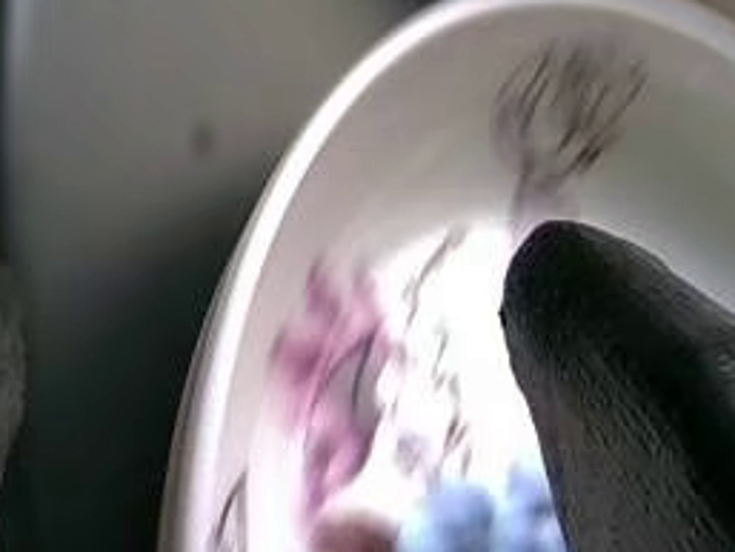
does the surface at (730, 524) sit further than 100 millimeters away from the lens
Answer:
no
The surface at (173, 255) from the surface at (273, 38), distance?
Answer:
48 millimeters
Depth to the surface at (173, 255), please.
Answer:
162 millimeters
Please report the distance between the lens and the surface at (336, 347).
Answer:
165 millimeters
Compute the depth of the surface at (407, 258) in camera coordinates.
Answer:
178 millimeters
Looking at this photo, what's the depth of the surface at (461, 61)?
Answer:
176 millimeters
